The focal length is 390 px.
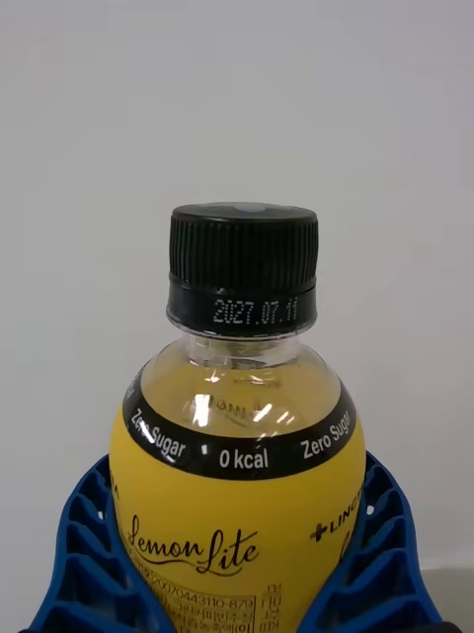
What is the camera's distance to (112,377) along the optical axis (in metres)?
0.35

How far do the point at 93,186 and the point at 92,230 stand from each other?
0.04m

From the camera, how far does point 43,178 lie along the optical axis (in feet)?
1.10

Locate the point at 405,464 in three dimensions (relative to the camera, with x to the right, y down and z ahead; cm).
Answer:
(12.4, 10.7, 28.0)

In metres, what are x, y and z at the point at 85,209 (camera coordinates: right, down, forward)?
(-0.129, -0.093, 0.331)

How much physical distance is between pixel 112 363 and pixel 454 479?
28.5 centimetres

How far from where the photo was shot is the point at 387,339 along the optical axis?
10.74 inches

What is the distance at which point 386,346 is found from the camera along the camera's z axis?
273 millimetres

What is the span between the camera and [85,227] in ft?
1.09

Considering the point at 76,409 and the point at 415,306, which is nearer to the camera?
the point at 415,306

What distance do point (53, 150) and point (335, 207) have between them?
24.1cm

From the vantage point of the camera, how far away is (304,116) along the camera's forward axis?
0.918 feet

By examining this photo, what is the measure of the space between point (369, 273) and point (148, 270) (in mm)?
175

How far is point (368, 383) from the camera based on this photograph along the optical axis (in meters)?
0.28

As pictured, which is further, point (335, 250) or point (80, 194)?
point (80, 194)

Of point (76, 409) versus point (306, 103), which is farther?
point (76, 409)

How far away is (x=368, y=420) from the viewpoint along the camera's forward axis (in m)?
0.28

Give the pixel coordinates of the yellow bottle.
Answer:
[238,495]
